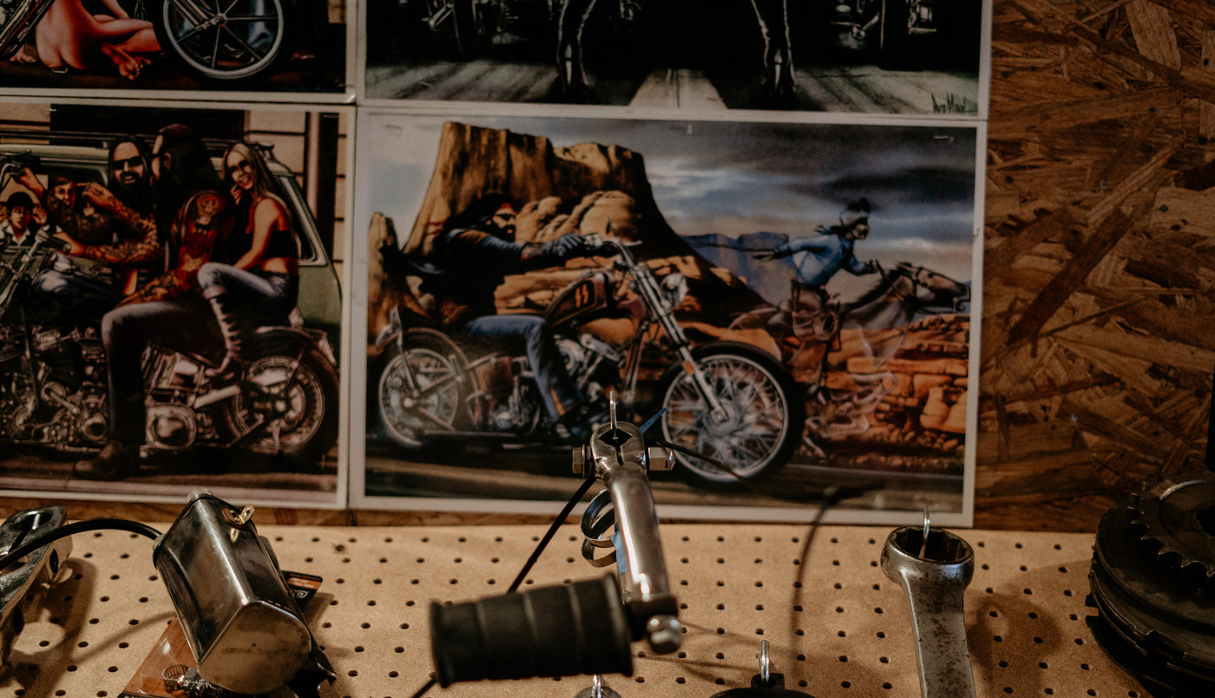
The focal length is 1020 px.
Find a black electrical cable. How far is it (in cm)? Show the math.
Position in the image: (550, 533)
Opposite edges: (508, 592), (591, 477)
Span in the image = sqrt((591 - 508)^2 + (592 - 477)^2) = 142 px
Physical span ≈ 9.8 cm
Distance from the camera = focal length * physical span / span in the image = 1020 * 9.8 / 142 = 70.4 cm
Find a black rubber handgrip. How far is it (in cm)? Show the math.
Position in the image: (532, 634)
Opposite edges: (430, 643), (627, 624)
Span in the image = sqrt((627 - 430)^2 + (643 - 624)^2) = 198 px
Physical span ≈ 10.5 cm
Distance from the camera = focal length * physical span / span in the image = 1020 * 10.5 / 198 = 54.1 cm
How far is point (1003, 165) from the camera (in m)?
0.88
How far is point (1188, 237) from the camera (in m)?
0.88
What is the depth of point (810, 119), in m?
0.87
